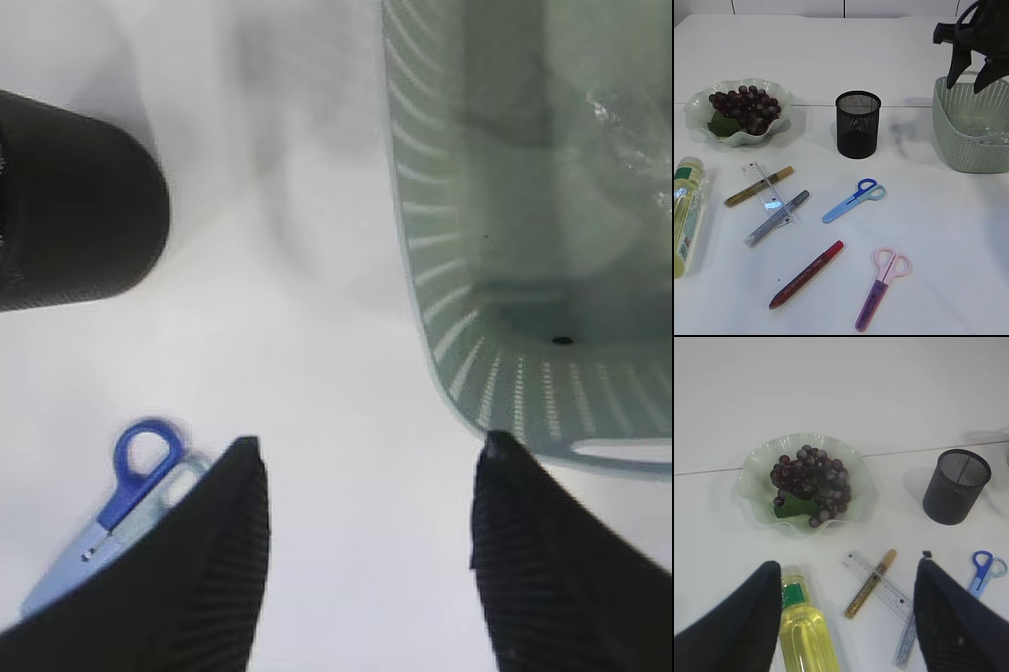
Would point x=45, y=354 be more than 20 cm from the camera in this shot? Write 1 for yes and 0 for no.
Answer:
1
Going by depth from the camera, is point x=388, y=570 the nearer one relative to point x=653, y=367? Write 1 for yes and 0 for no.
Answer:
0
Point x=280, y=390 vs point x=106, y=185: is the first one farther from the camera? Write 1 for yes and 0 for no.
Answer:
1
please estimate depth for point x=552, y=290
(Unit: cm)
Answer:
27.1 cm
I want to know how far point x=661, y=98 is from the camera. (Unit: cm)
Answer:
25.1 cm
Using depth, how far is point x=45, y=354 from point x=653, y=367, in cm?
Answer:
26.4 cm
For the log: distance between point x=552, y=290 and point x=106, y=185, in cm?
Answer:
17.5 cm
